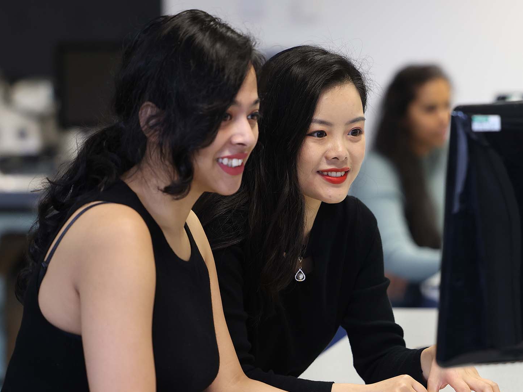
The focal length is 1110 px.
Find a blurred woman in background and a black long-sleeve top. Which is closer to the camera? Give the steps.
Blurred woman in background: at (409, 178), depth ≈ 340.2 cm
Black long-sleeve top: at (317, 305), depth ≈ 210.9 cm
Compare the depths: 210.9 < 340.2
Answer: black long-sleeve top
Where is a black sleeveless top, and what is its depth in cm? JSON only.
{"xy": [169, 322], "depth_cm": 178.0}
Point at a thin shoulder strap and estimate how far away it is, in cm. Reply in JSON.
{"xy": [65, 231], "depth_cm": 174.3}
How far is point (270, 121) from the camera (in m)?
2.018
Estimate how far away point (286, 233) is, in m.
2.021
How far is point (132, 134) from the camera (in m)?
1.783
